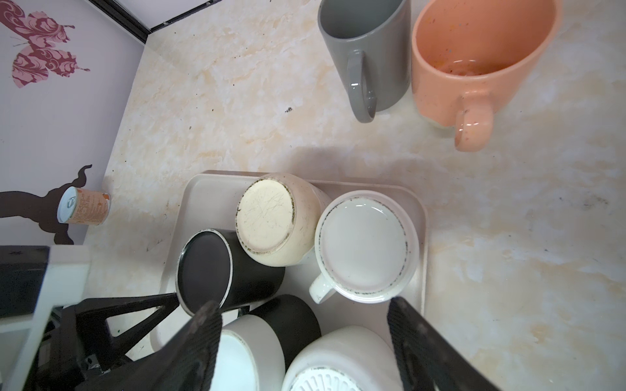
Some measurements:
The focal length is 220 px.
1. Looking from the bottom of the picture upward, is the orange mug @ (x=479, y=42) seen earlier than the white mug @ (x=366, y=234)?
no
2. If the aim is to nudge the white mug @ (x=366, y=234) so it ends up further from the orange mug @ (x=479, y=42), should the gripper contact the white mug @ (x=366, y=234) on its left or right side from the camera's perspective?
right
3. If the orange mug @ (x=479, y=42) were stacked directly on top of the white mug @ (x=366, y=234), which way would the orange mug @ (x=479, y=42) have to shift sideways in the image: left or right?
left
